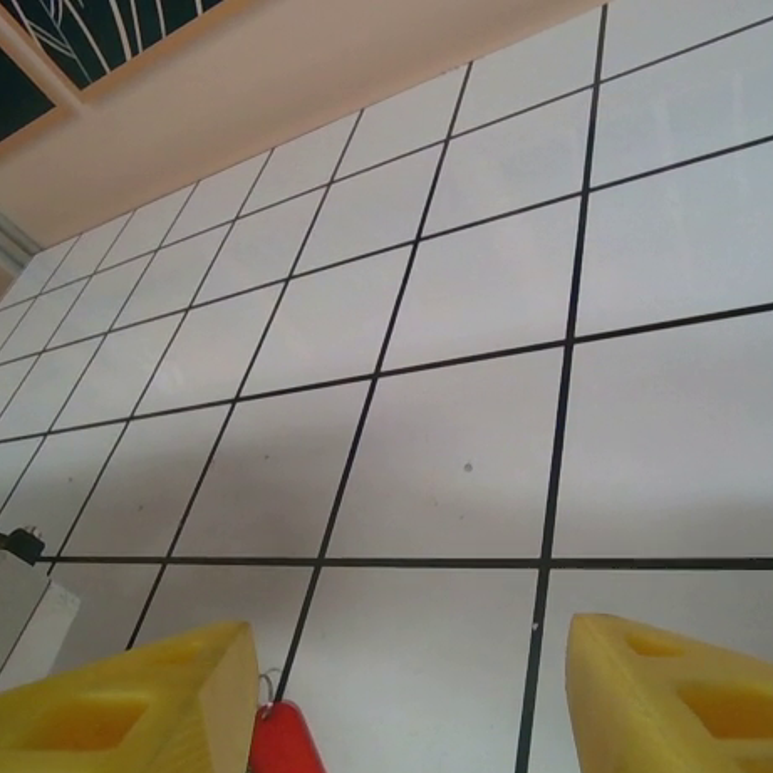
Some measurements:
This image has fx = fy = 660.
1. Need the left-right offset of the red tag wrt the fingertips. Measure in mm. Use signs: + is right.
-40
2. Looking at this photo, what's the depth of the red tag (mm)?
227
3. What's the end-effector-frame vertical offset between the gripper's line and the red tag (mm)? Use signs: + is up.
-138
